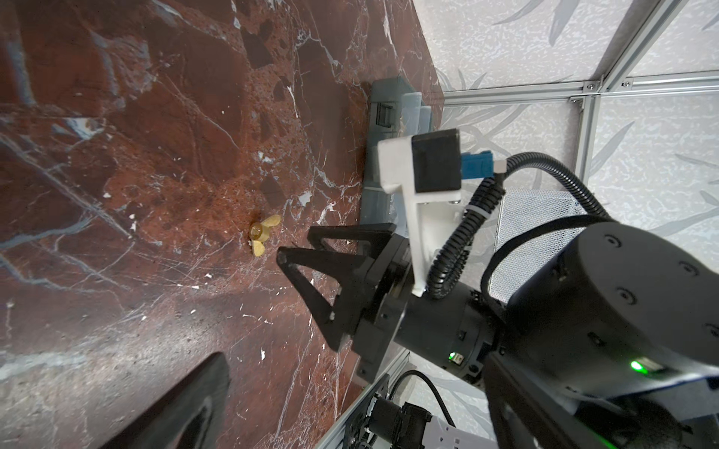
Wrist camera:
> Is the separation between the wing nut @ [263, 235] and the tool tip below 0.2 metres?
yep
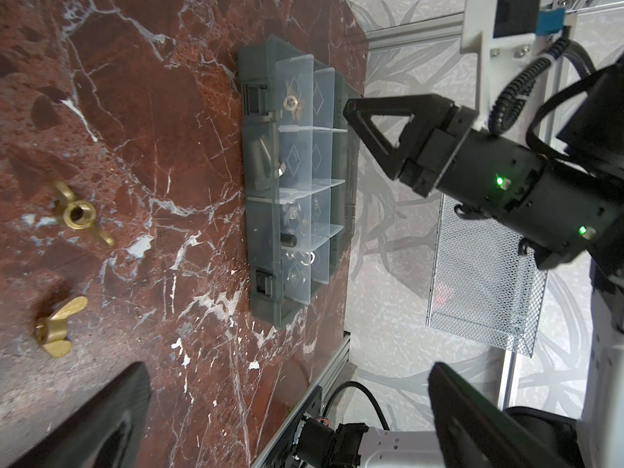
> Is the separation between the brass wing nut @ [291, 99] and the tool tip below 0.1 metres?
nope
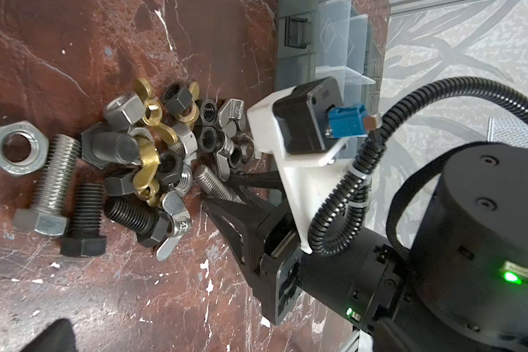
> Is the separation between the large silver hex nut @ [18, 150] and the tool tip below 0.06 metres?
nope
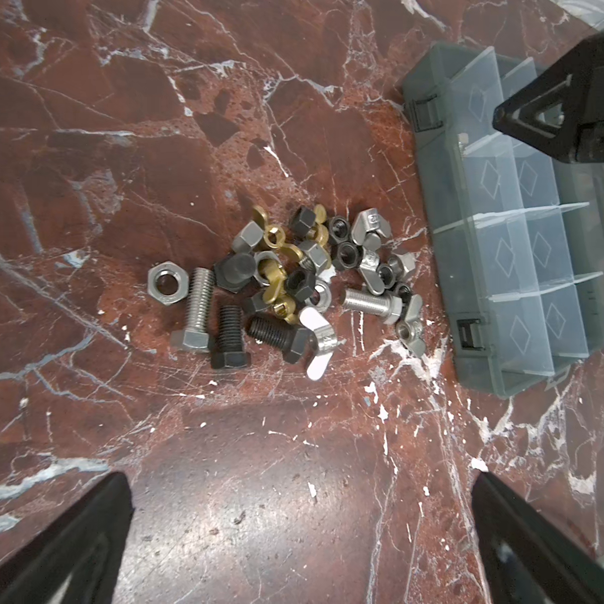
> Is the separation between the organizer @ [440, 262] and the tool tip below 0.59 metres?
yep
